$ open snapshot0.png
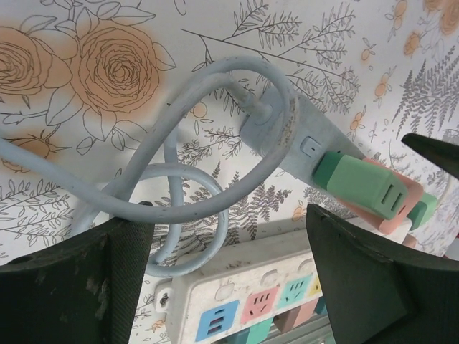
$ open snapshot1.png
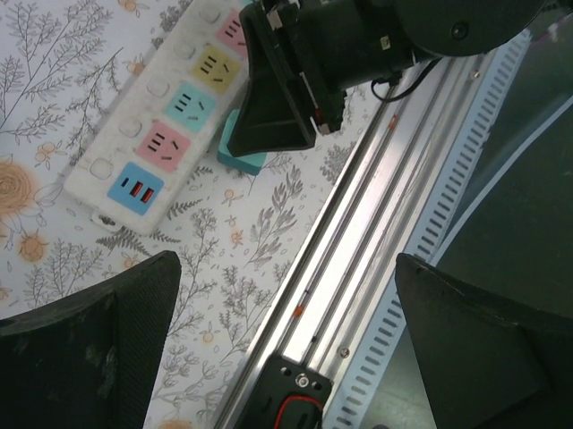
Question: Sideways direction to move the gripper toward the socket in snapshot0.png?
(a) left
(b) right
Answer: (b)

